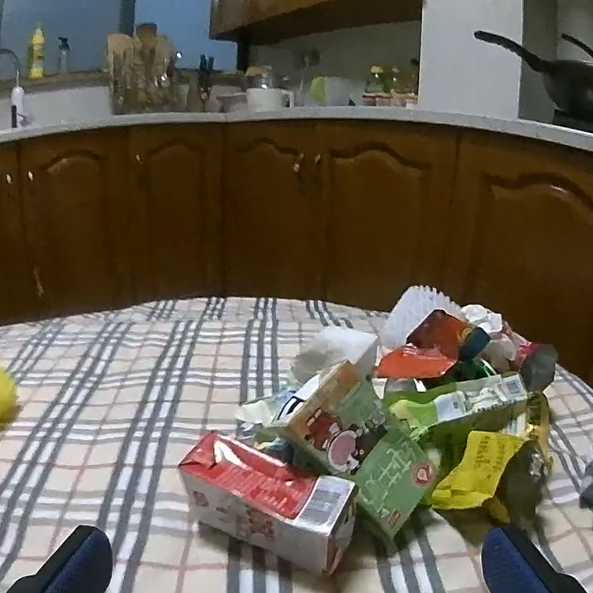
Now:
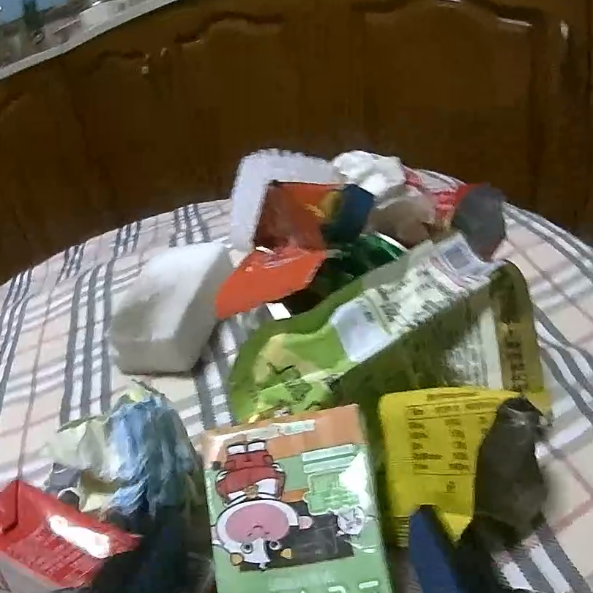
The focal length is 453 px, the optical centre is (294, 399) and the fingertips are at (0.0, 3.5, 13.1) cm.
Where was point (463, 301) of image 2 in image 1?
[509, 406]
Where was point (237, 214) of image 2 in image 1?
[392, 320]
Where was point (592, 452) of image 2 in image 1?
[577, 509]
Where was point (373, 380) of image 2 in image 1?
[452, 437]
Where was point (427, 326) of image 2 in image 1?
[491, 414]
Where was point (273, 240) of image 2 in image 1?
[420, 343]
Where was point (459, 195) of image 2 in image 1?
[531, 349]
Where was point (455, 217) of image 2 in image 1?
[524, 362]
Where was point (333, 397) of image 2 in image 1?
[433, 435]
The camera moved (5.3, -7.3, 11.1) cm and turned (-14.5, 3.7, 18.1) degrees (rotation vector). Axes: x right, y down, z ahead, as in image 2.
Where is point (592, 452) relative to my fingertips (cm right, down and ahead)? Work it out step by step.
Match in image 1: (577, 509)
Lens distortion: large, but it mostly cancels out here
Without the rotation = (577, 509) rotated by (14.5, -3.7, -18.1) degrees = (539, 308)
Parallax in y = 308 - 452 = -144 px
Pixels from centre = 308 - 399 = -91 px
Depth = (focal length × move down - pixels from centre × move ahead) / parallax = (453 × (-7.3) - (-91) × 11.1) / (-144) = (-3306.9 - (-1010.1)) / (-144) = -2296.8 / (-144) = 16.0 cm
Right of the camera ≈ 12.6 cm
Down from the camera ≈ 2.2 cm
From the fingertips = (right, down, depth) - fingertips = (12.6, 2.2, 16.0) - (0.0, 3.5, 13.1) = (12.6, -1.3, 2.9) cm
Would the fingertips close on that exact spot? no
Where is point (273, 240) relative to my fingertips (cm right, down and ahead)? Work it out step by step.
Match in image 1: (420, 343)
Lens distortion: too large to triangulate
Depth by eye ≈ 19.3 cm
Right of the camera ≈ -0.9 cm
Down from the camera ≈ -7.1 cm
From the fingertips = (right, down, depth) - fingertips = (-0.9, -7.1, 19.3) - (0.0, 3.5, 13.1) = (-0.9, -10.6, 6.2) cm
Would the fingertips close on that exact spot? no
